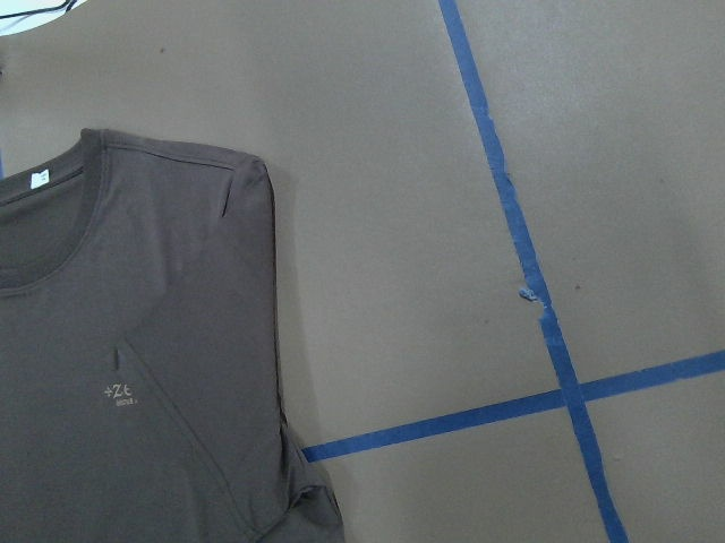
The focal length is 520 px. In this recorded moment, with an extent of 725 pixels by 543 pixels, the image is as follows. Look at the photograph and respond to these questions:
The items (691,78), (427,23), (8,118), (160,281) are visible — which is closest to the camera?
(691,78)

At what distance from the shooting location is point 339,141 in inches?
14.03

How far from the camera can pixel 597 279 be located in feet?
0.973

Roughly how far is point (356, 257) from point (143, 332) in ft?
0.571

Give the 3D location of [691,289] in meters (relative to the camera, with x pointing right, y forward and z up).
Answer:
(0.177, 0.282, -0.010)

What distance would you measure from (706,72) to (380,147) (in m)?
0.191

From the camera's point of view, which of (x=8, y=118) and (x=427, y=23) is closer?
(x=427, y=23)

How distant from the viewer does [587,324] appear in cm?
29.6

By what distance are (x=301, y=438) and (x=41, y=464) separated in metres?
0.223

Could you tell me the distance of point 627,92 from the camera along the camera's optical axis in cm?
30.2

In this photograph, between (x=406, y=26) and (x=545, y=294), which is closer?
(x=545, y=294)

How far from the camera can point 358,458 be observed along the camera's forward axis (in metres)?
0.330

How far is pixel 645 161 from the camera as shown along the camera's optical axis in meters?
0.295

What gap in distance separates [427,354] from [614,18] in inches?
9.01

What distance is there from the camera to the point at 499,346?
0.310m

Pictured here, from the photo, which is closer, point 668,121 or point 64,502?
point 668,121

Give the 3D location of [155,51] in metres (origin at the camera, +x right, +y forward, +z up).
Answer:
(-0.165, 0.415, 0.173)

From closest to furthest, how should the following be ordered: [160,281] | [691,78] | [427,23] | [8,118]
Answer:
[691,78] < [427,23] < [160,281] < [8,118]

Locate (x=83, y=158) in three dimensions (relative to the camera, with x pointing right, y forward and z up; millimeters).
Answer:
(-227, 423, 90)

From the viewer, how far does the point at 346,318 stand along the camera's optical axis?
342 mm

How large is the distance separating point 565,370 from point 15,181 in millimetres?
458

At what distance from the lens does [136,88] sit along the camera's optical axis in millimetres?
417

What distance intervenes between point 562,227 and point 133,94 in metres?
0.340
